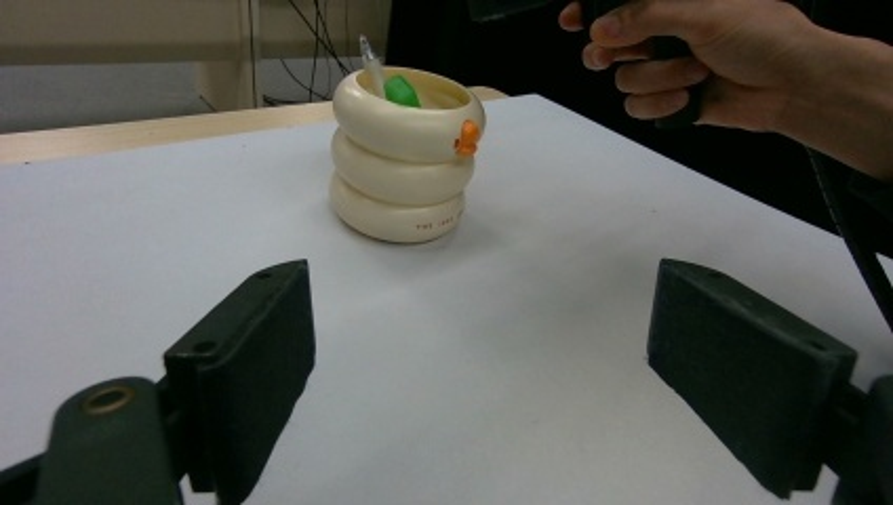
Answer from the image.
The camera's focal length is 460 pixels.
The span of the ringed pen holder @ column 405, row 146 from edge to edge is 95 mm.
The picture puts the ringed pen holder @ column 405, row 146 at a depth of 277 mm.
